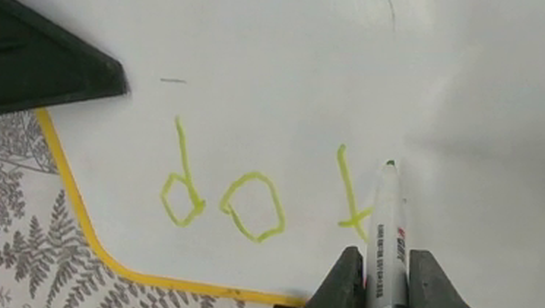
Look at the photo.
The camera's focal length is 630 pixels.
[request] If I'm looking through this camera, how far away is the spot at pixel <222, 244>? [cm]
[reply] approx. 28.3 cm
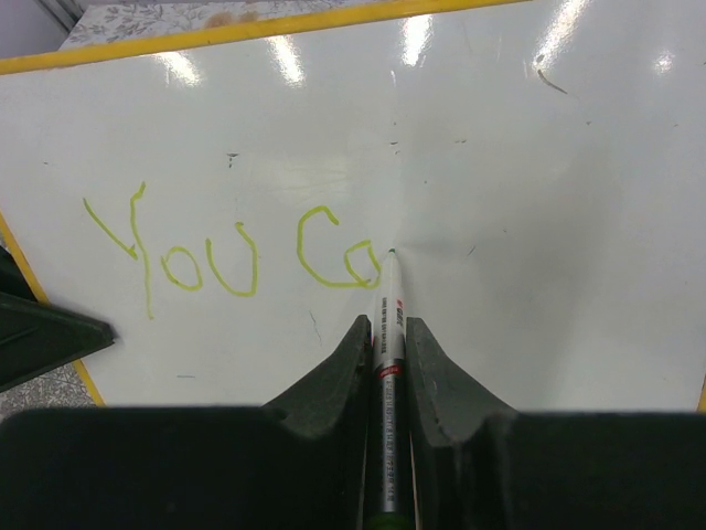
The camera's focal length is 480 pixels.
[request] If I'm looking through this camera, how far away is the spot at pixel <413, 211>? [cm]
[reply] approx. 20.4 cm
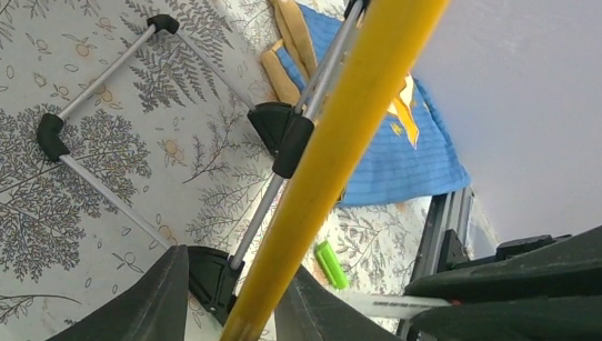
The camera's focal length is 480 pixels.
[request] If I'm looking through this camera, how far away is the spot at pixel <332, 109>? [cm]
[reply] approx. 7.5 cm
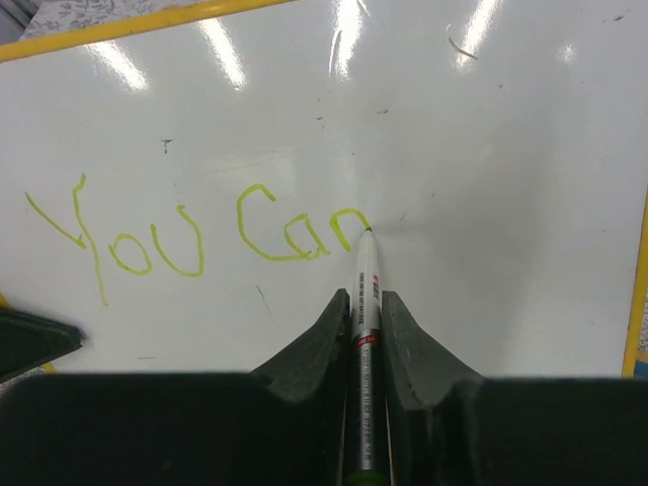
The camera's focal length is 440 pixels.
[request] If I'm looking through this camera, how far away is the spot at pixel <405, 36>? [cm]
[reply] approx. 16.3 cm
